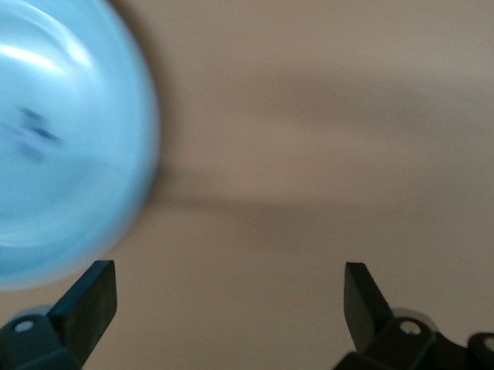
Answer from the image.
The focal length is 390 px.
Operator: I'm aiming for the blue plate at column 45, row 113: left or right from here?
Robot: left
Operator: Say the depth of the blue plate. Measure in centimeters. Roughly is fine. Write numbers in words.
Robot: twenty-three centimetres
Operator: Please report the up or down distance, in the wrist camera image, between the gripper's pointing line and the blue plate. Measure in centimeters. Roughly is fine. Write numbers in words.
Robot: up: seven centimetres
